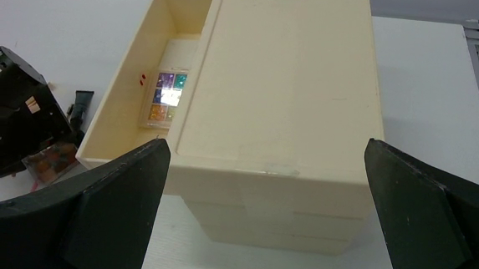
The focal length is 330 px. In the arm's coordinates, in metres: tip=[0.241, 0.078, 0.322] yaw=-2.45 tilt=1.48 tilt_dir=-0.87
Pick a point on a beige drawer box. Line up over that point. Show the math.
Beige drawer box: at (284, 68)
Where the gripper would land: (274, 266)
Offset right in the image ≈ 0.014 m
Offset up in the image ≈ 0.126 m
Image right, in the arm's axes = (cos(yaw), sin(yaw)) = (cos(-2.45), sin(-2.45)) = (-0.770, -0.638)
Image up, in the arm's axes = (-sin(yaw), cos(yaw)) = (0.638, -0.770)
Move = offset right * image right + offset up * image up = 0.014 * (-0.770, -0.638) + 0.126 * (0.638, -0.770) = (0.070, -0.106) m
Target = tip + move = (0.241, 0.078) + (0.070, -0.106) = (0.311, -0.028) m
Distance to move = sqrt(0.070^2 + (-0.106)^2) = 0.127 m
Lined up before the move (within 0.02 m)? 0.127 >= 0.02, so no
